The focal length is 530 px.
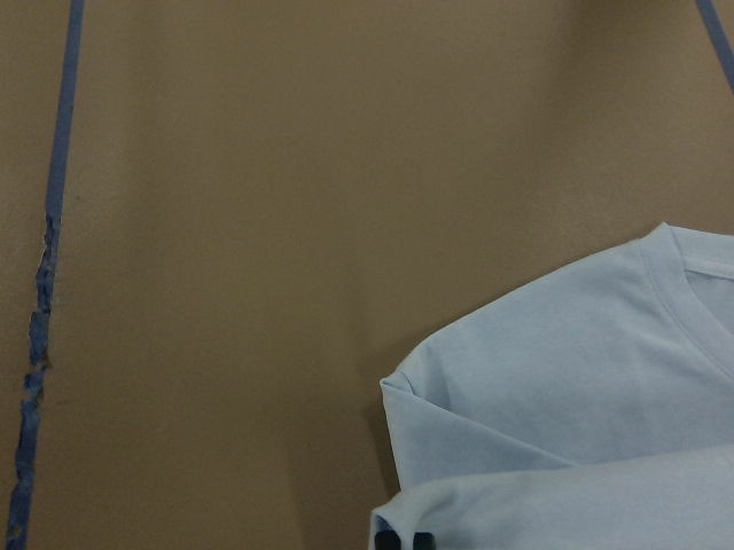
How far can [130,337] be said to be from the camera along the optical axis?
27.3cm

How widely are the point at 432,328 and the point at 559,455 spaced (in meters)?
0.082

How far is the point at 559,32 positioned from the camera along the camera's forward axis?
0.328 m

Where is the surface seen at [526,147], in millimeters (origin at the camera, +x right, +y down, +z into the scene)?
(90, -74, 302)

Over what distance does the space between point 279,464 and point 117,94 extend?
24.1 centimetres

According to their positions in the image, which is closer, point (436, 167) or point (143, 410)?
point (143, 410)

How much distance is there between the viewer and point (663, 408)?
248 millimetres

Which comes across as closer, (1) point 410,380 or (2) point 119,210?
(1) point 410,380

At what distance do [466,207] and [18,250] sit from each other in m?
0.247

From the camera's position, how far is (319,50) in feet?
1.085

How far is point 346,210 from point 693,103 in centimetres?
21.0

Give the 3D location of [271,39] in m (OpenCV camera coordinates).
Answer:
(-0.061, -0.150, 0.335)

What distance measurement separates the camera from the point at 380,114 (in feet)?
1.028

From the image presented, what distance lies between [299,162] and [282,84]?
0.056m

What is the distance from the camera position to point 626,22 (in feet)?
1.079

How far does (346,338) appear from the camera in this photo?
0.269 meters

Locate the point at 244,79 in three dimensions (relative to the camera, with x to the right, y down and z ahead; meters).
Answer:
(-0.075, -0.121, 0.326)

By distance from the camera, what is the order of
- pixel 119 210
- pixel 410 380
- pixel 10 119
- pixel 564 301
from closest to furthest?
pixel 410 380
pixel 564 301
pixel 119 210
pixel 10 119

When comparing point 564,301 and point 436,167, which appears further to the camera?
point 436,167

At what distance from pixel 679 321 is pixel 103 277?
296 millimetres

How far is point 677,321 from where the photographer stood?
262 millimetres

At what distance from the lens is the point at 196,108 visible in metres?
0.320

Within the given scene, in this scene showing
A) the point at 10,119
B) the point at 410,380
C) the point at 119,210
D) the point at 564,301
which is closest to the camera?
the point at 410,380
